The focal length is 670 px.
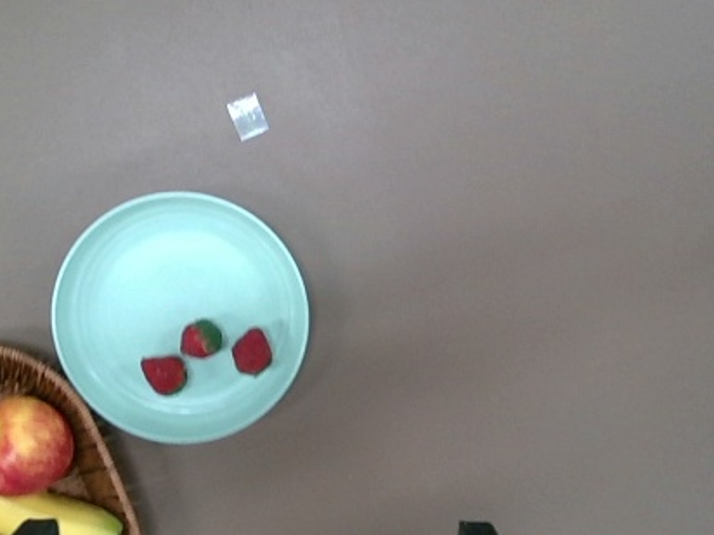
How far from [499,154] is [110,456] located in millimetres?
393

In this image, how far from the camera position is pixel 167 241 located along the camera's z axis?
0.52 metres

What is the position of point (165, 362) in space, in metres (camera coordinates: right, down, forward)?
(-0.151, 0.075, 0.516)

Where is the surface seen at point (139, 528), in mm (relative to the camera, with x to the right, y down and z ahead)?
(-186, 224, 554)

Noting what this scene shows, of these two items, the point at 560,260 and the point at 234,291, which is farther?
the point at 560,260

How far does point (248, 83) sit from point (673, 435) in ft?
1.53

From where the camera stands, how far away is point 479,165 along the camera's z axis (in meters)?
0.55

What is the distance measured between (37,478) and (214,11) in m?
0.38

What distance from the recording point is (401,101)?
53.4cm

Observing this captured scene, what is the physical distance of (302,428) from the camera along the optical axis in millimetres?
561

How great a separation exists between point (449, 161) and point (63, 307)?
325 mm

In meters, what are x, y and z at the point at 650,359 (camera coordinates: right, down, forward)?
(0.249, 0.079, 0.589)

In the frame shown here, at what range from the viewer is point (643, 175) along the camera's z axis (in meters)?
0.57

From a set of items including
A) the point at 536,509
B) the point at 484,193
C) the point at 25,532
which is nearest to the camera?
the point at 25,532

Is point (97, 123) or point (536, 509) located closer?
point (97, 123)

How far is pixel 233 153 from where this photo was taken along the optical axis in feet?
1.72

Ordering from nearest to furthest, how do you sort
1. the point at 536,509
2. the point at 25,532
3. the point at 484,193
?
the point at 25,532, the point at 484,193, the point at 536,509

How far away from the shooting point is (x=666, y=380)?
0.59 metres

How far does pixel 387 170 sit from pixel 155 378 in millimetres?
246

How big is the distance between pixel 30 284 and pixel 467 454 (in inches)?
15.33

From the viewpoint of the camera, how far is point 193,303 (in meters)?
0.53

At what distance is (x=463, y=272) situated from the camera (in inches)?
22.01
